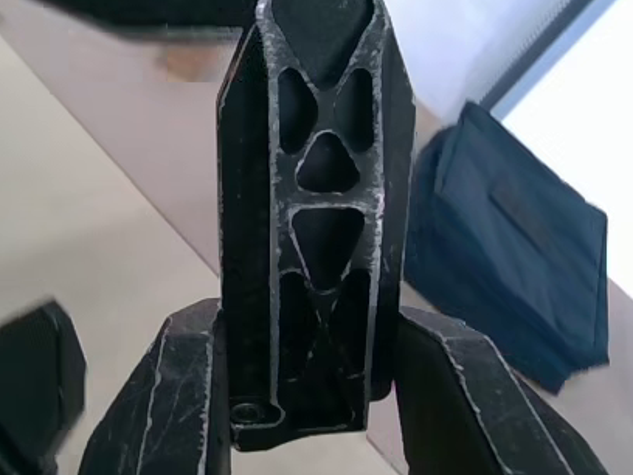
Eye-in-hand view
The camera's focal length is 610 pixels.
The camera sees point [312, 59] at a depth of 81 millimetres.
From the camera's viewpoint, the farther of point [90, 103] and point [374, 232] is point [90, 103].
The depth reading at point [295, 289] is 83 millimetres.
